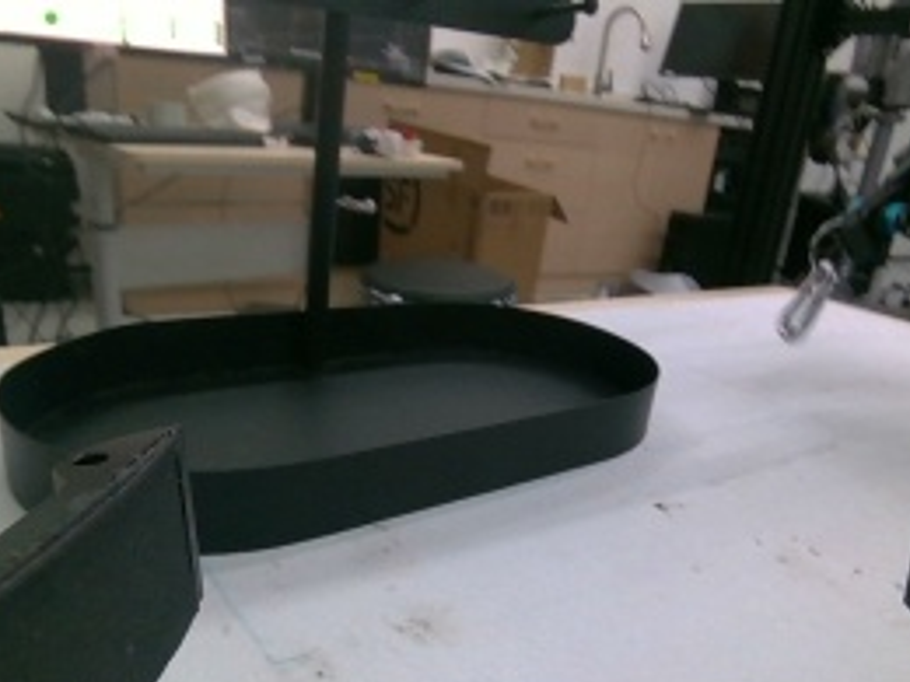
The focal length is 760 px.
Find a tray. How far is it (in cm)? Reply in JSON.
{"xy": [358, 414], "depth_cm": 36.0}
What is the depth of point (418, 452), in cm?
27.0
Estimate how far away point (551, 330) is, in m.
0.450
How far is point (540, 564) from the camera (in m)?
0.259
